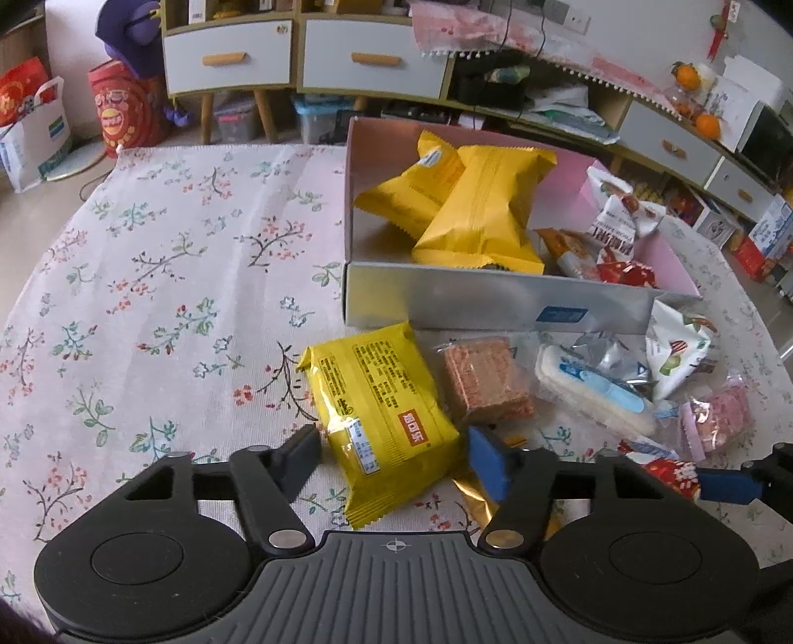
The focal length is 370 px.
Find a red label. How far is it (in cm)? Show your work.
Position in the image: (409, 419)
Edges: (406, 411), (420, 443)
Size in the image = √((420 − 406)² + (443 − 411)²) = 35 px
Real size ≈ 1.5 cm
Depth = focal length × real size / size in the image = 370 × 1.5 / 35 = 15.9 cm
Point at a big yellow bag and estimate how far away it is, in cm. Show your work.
Position in the image: (392, 439)
Edges: (328, 439), (437, 403)
Size in the image = √((437 − 328)² + (439 − 403)²) = 115 px
Real size ≈ 4.8 cm
Depth = focal length × real size / size in the image = 370 × 4.8 / 115 = 15.4 cm
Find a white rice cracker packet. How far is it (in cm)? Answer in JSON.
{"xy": [681, 343], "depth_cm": 18.5}
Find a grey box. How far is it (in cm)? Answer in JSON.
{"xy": [386, 289], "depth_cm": 17.6}
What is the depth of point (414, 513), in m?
0.15
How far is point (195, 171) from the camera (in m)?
0.28
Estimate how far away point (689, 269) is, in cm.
31.2
